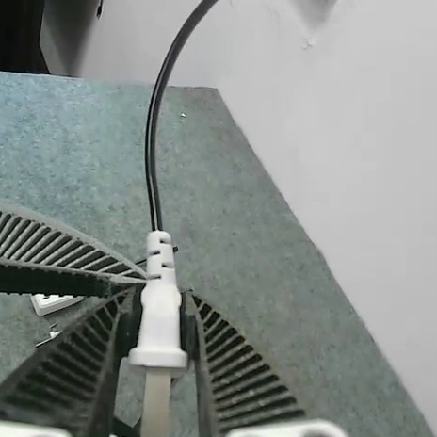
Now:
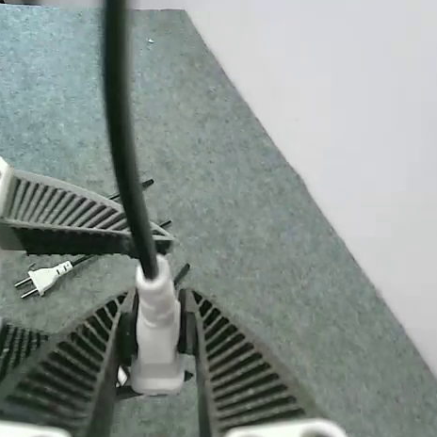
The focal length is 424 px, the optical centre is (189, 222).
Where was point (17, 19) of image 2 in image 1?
[62, 89]
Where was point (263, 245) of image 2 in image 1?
[282, 321]
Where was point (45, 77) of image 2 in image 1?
[83, 144]
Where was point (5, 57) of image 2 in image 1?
[48, 124]
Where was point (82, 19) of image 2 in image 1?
[121, 92]
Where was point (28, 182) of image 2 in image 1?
moved
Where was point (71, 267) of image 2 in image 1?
hidden
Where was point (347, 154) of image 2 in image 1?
[369, 236]
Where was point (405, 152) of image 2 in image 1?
[427, 239]
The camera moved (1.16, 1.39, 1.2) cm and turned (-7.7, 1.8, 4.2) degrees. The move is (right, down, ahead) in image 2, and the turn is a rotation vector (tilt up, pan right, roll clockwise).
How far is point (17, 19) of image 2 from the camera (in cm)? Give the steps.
In image 1: (62, 89)
Lens distortion: small
With the camera's turn undone = (62, 89) rotated by (7.7, -1.8, -4.2) degrees = (28, 33)
Shift in y = 33 − 19 = 14 px
Pixels from centre = 33 − 222 = -189 px
Depth = (focal length × move down − pixels from centre × move ahead) / shift = (424 × 1.39 − (-189) × 1.2) / 14 = (589.36 − (-226.8)) / 14 = 816.16 / 14 = 58.3 cm
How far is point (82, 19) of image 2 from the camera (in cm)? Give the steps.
In image 1: (121, 92)
Lens distortion: small
With the camera's turn undone = (121, 92) rotated by (7.7, -1.8, -4.2) degrees = (91, 32)
Shift in y = 32 − 19 = 13 px
Pixels from centre = 32 − 222 = -190 px
Depth = (focal length × move down − pixels from centre × move ahead) / shift = (424 × 1.39 − (-190) × 1.2) / 13 = (589.36 − (-228)) / 13 = 817.36 / 13 = 62.9 cm
